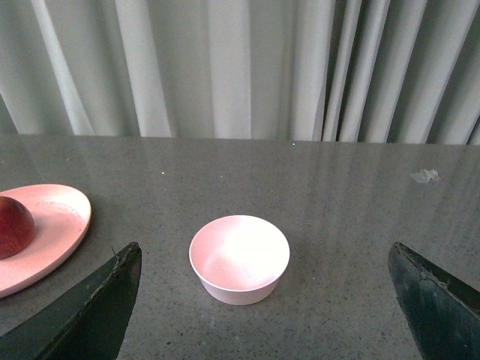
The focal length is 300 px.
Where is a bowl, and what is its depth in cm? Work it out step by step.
Position in the image: (238, 259)
Opposite edges: (213, 296), (260, 218)
Size in the image = sqrt((260 - 213)**2 + (296 - 218)**2) = 91 px
Physical size ~ 11.8 cm
Distance from the camera = focal length * physical size / size in the image = 300 * 11.8 / 91 = 38.9 cm
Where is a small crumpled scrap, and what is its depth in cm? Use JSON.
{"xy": [425, 176], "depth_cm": 58.4}
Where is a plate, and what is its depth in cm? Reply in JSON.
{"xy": [52, 226], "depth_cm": 45.2}
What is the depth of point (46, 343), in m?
0.059
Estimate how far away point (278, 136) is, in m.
0.730
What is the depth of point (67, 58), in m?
0.631
